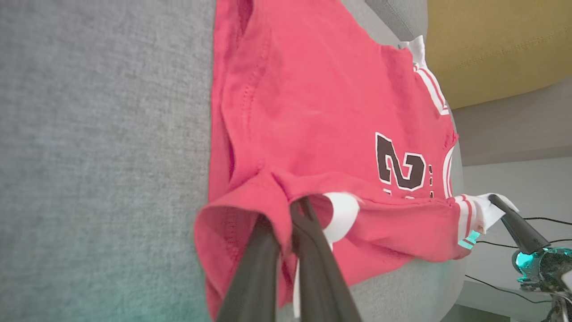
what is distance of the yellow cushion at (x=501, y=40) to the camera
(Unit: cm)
about 51.5 cm
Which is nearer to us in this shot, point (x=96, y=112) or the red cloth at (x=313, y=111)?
point (x=96, y=112)
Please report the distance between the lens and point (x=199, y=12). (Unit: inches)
about 4.7 in
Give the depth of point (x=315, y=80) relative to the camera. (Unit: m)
about 0.182 m
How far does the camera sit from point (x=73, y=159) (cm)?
about 8.0 cm
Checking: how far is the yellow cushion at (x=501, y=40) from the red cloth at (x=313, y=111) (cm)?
about 68.0 cm
